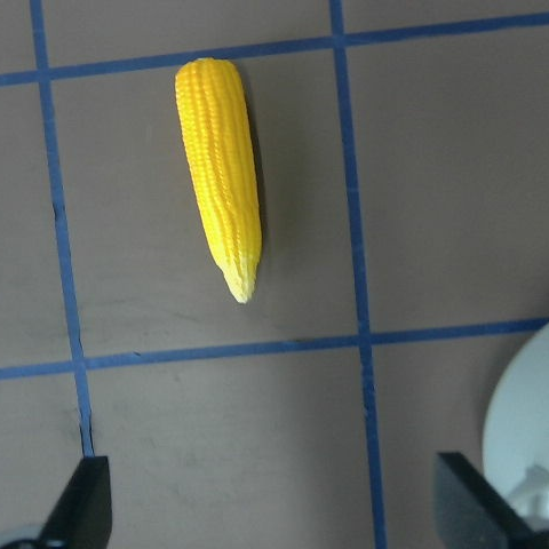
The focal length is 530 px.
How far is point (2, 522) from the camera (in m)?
0.46
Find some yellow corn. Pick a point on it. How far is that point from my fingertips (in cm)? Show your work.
Where the fingertips would meet: pixel (267, 466), depth ≈ 16.0 cm
Yellow corn: pixel (208, 90), depth ≈ 38.0 cm
Forward = object depth - fingertip depth = 38.0 - 16.0 = 22.0 cm
Right of the fingertips ≈ -2.6 cm
Down from the fingertips ≈ -19.0 cm
Distance = √(forward² + right² + down²) = √(22.0² + (-2.6)² + (-19.0)²) = 29.2 cm
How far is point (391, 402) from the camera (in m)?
0.44
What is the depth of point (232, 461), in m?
0.45
